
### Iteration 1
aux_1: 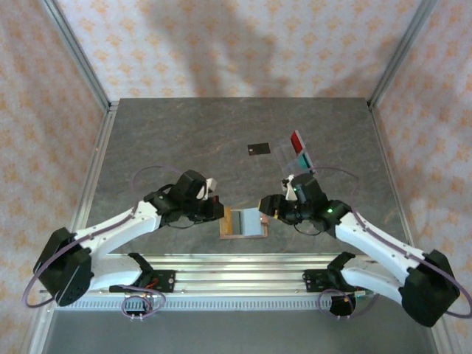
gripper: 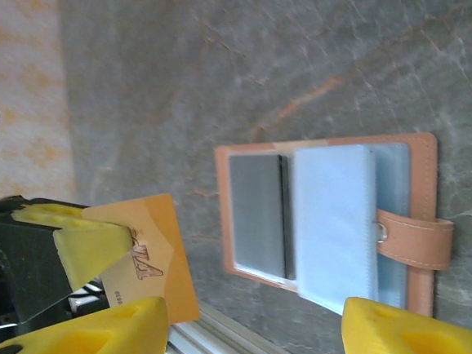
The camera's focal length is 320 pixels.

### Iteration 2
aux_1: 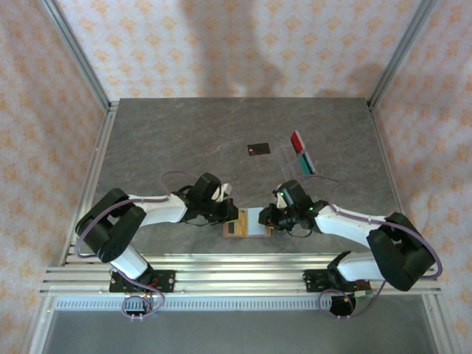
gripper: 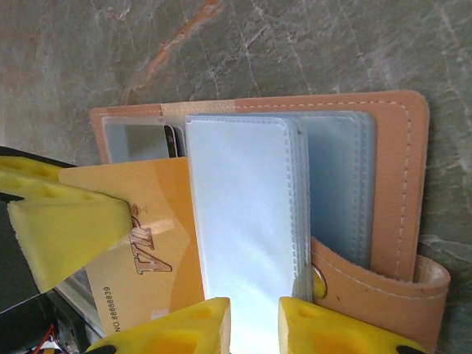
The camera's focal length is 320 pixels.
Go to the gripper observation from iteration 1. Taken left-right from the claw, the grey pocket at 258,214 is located 0.003 metres right.
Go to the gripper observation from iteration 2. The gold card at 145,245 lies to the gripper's left.
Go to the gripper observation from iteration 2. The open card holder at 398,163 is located 0.057 metres from the end effector's fingertips.
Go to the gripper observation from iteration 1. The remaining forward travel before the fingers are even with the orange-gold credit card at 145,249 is 0.090 metres.
